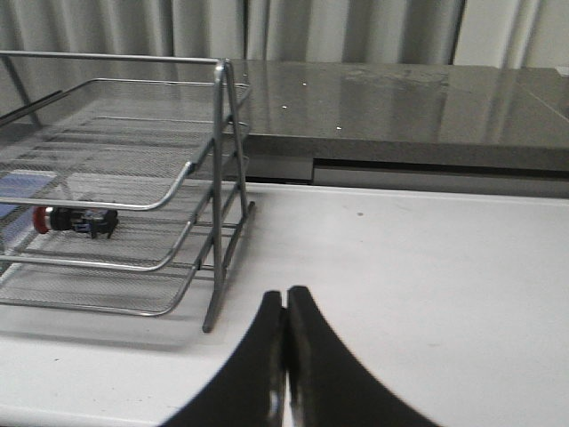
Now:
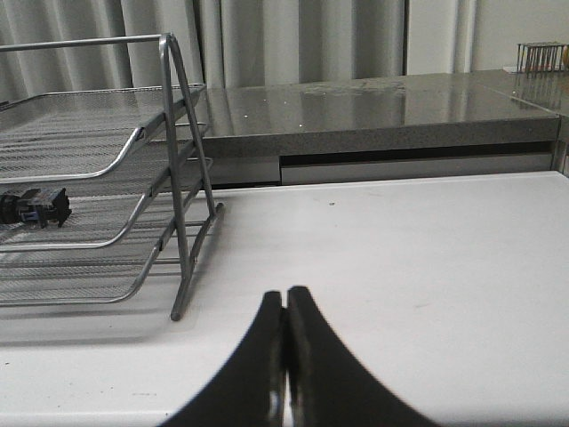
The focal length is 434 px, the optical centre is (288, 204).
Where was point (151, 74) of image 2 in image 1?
[194, 37]
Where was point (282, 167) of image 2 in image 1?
[315, 167]
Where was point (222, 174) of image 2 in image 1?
[257, 168]
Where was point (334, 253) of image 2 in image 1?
[357, 274]
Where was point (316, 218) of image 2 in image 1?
[344, 229]
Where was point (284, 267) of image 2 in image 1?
[308, 284]
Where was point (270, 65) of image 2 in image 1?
[313, 39]
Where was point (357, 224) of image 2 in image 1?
[383, 243]
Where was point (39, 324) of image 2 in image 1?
[86, 319]
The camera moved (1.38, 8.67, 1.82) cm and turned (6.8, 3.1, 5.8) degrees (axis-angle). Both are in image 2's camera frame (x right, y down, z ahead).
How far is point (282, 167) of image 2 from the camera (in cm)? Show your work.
Same point in image 1: (315, 167)
Lens distortion: small
With the camera's turn undone = (315, 167) rotated by (-6.8, -3.1, -5.8) degrees = (290, 217)
Disparity in y = 217 - 167 = 50 px
Pixels from centre = 217 - 204 = 13 px
Depth = (focal length * move down - pixels from centre * move ahead) / disparity = (434 * 8.67 - 13 * 1.82) / 50 = (3762.78 - 23.66) / 50 = 3739.12 / 50 = 74.8 cm
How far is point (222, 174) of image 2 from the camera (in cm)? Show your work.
Same point in image 1: (257, 168)
Lens distortion: small
With the camera's turn undone = (257, 168) rotated by (-6.8, -3.1, -5.8) degrees = (233, 224)
Disparity in y = 224 - 174 = 50 px
Pixels from centre = 224 - 204 = 20 px
Depth = (focal length * move down - pixels from centre * move ahead) / disparity = (434 * 8.67 - 20 * 1.82) / 50 = (3762.78 - 36.4) / 50 = 3726.38 / 50 = 74.5 cm
